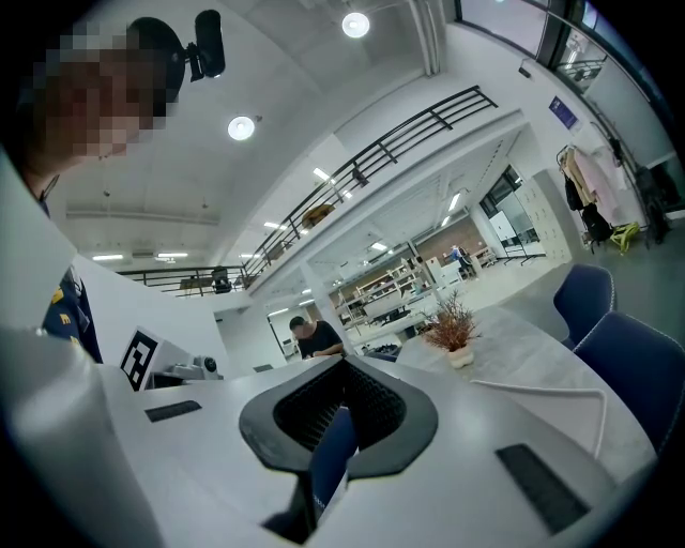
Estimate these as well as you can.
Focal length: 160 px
Q: Tell me: the spot at (237, 283) or the spot at (271, 236), which is nearer the camera?
A: The spot at (271, 236).
Q: Compare the depth of the spot at (282, 192) and the spot at (277, 151). Which is farther?
A: The spot at (282, 192).
Q: Which is closer to where the photo was taken from, the spot at (411, 173) or the spot at (265, 143)?
A: The spot at (411, 173).
Q: Can you tell how far the spot at (212, 228) is from the camera?
A: Around 4.71 m.
